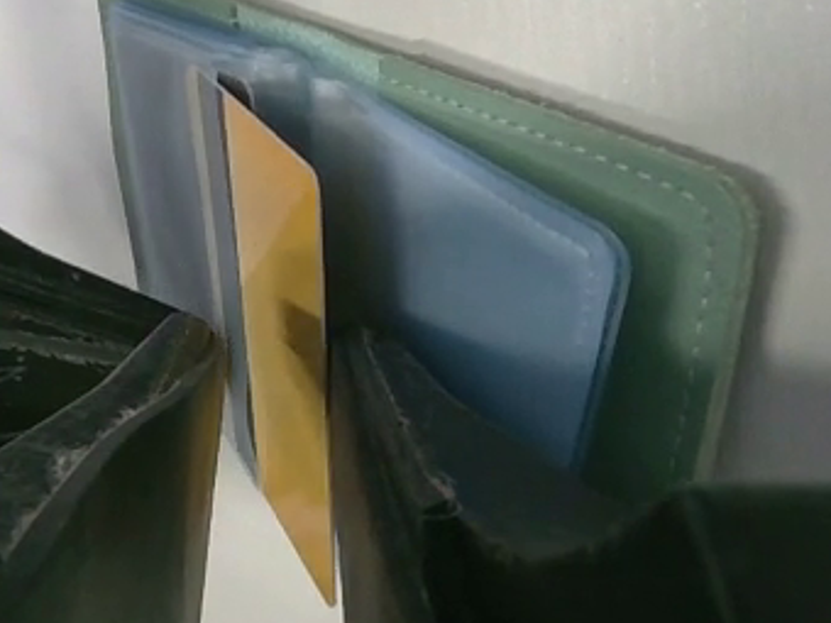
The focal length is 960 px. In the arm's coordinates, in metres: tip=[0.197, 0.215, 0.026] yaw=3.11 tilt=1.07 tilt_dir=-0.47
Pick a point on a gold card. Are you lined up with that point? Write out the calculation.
Gold card: pixel (277, 252)
Going straight down, the gripper lands at: (304, 329)
Offset right in the picture: about -0.009 m
Offset up in the picture: about 0.010 m
Picture right, in the arm's axes = (cos(yaw), sin(yaw)) = (cos(3.11), sin(3.11)) = (-1.000, 0.032)
Picture up, in the arm's axes = (-sin(yaw), cos(yaw)) = (-0.032, -1.000)
Move = offset right * picture right + offset up * picture up = -0.009 * (-1.000, 0.032) + 0.010 * (-0.032, -1.000) = (0.009, -0.010) m
Goal = tip + move = (0.197, 0.215) + (0.009, -0.010) = (0.206, 0.205) m
Length of the move = sqrt(0.009^2 + (-0.010)^2) = 0.013 m
Lined up (within 0.02 m)? 0.013 < 0.02, so yes
